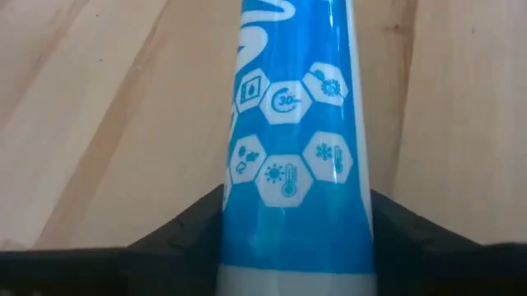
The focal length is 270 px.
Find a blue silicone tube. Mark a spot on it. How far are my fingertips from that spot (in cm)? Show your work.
Where the fingertips would meet: at (287, 194), depth ≈ 10.9 cm
Blue silicone tube: at (297, 242), depth ≈ 6.8 cm
Forward = object depth - fingertip depth = 6.8 - 10.9 = -4.1 cm
Right of the fingertips ≈ -0.1 cm
Down from the fingertips ≈ 0.5 cm
Total distance = √(forward² + right² + down²) = √((-4.1)² + (-0.1)² + 0.5²) = 4.1 cm
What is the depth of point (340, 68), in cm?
8.1
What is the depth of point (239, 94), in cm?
8.6
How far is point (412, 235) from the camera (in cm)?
6.4
